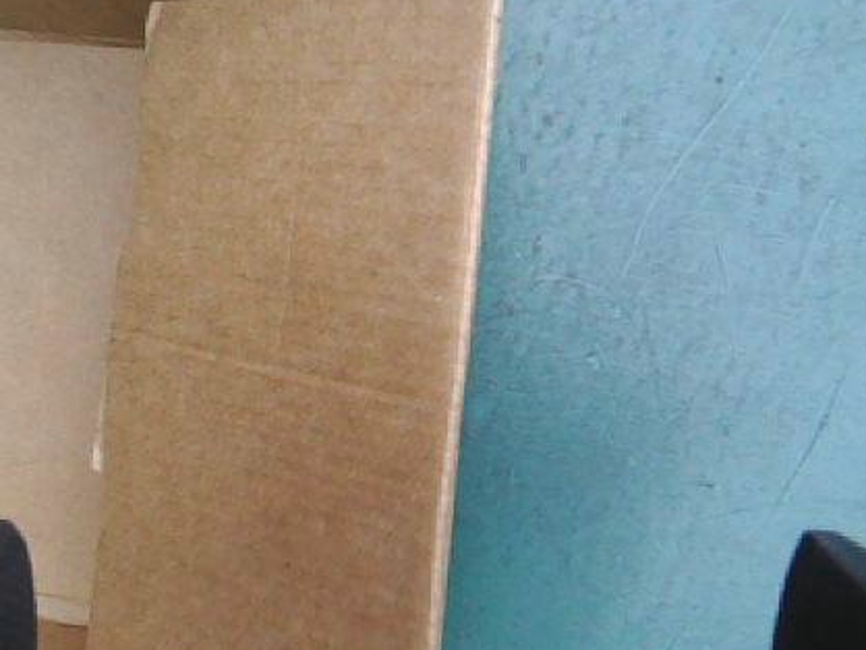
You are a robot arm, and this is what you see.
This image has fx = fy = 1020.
Q: camera image wise should i go up or down to be aiming at the box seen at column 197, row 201
Reply in plain English.
A: As shown by the wrist cam, the gripper reaches the box in aim by moving up.
Q: The box: how far in front of the fingers, along the direction the hand points? Reply in plain English.
A: The approach-axis offset between the TCP and the box is 0.107 m.
Q: Is the gripper more to the left than the box is? Answer yes or no.
A: No
